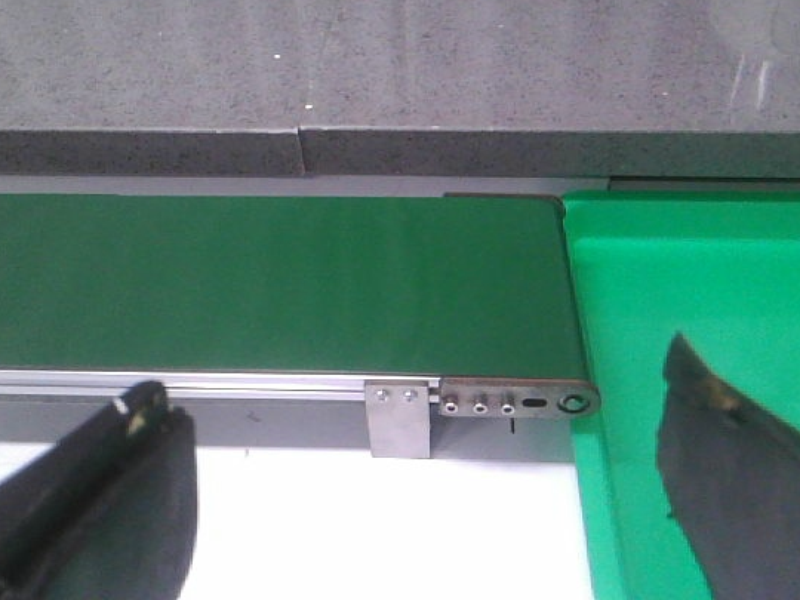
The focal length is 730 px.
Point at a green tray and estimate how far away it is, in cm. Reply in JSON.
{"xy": [771, 280], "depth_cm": 51.7}
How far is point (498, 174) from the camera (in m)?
0.527
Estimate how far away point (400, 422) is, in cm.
39.6
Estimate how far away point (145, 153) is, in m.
0.531
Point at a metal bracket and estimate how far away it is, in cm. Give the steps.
Pixel: (396, 403)
Edge pixels: (368, 419), (428, 419)
Size in the image = 428 - 368 = 60 px
True size: about 3.3 cm
Distance = focal length * true size / size in the image = 730 * 3.3 / 60 = 40.1 cm
